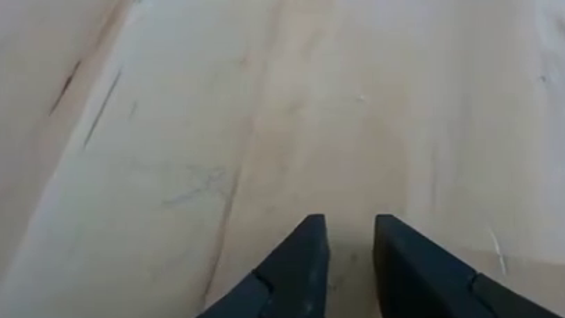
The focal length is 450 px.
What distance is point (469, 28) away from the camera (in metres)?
0.15

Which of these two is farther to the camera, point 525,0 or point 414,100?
point 525,0

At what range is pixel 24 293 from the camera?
10.3cm

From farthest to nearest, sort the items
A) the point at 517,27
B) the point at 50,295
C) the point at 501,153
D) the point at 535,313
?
the point at 517,27, the point at 501,153, the point at 50,295, the point at 535,313

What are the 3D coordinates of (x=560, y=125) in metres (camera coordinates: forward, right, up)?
(0.130, 0.083, 0.010)

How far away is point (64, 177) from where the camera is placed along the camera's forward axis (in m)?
0.12

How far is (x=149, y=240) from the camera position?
110mm

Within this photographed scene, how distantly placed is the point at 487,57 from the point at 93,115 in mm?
119

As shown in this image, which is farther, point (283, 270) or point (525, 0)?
point (525, 0)

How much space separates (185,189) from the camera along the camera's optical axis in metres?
0.12

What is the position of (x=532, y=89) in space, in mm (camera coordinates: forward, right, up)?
(136, 78, 22)

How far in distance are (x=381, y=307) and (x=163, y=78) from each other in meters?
0.09

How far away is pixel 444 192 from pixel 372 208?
2.1cm

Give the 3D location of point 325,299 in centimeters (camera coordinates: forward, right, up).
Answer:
(10.3, 1.0, -3.2)

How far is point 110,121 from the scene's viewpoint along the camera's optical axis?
0.411ft

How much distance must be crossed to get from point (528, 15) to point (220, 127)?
0.11m

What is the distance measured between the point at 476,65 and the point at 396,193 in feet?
0.18

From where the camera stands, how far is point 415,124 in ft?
0.42

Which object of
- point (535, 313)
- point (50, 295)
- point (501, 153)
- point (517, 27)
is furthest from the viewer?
point (517, 27)

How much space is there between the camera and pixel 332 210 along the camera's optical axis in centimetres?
11.5

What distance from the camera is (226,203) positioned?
11.5 centimetres

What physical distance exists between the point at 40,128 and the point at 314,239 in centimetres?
8.1

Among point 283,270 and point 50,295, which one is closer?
point 283,270
